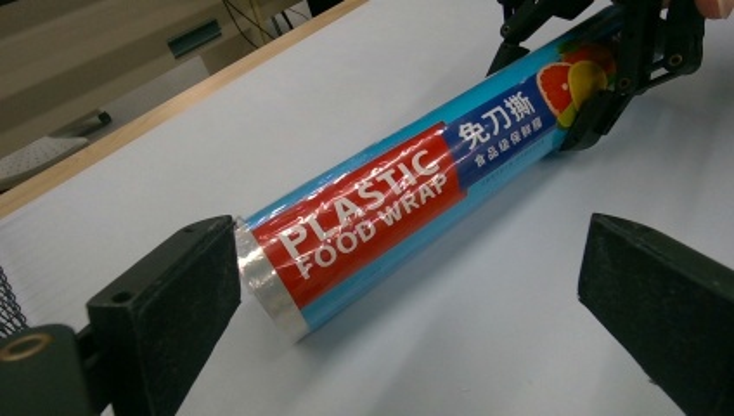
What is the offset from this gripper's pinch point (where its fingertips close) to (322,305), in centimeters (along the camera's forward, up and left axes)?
(4.7, -3.4, 2.9)

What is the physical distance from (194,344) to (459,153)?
143 mm

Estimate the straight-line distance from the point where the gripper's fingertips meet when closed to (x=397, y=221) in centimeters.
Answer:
5.4

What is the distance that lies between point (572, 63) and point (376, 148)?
12.8 cm

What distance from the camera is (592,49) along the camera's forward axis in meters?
0.22

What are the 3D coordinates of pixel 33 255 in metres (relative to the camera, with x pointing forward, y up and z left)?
(0.263, -0.033, 0.235)

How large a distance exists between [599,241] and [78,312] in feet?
0.87

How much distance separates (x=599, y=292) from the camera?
0.09 metres

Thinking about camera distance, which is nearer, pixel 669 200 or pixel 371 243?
pixel 371 243

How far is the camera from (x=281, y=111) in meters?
0.35

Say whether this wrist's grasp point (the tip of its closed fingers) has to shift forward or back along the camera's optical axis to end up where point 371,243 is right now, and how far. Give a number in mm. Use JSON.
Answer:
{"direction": "forward", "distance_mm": 50}

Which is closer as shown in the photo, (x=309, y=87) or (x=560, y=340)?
(x=560, y=340)

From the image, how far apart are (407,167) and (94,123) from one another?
197.3 cm

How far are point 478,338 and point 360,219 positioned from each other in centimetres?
7.5

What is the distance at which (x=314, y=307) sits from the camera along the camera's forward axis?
157 millimetres

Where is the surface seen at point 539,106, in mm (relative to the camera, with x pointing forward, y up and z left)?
(200, 54, -92)

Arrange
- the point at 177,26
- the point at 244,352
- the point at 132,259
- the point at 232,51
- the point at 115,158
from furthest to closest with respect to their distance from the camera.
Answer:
1. the point at 232,51
2. the point at 177,26
3. the point at 115,158
4. the point at 132,259
5. the point at 244,352

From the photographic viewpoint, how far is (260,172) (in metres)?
0.28

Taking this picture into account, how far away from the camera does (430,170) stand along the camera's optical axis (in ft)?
0.58

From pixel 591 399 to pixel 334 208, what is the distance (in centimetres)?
12.5

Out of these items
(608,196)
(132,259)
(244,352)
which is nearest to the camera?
(244,352)

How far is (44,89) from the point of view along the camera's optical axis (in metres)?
1.04

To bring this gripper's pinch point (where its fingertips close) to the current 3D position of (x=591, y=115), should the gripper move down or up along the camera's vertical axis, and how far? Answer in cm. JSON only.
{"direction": "up", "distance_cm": 5.9}

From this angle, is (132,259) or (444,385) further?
(132,259)

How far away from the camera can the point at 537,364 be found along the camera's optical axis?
6.12 inches

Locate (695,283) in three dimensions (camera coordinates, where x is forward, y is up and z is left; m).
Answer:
(0.065, -0.013, -0.057)

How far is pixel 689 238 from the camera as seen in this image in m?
0.18
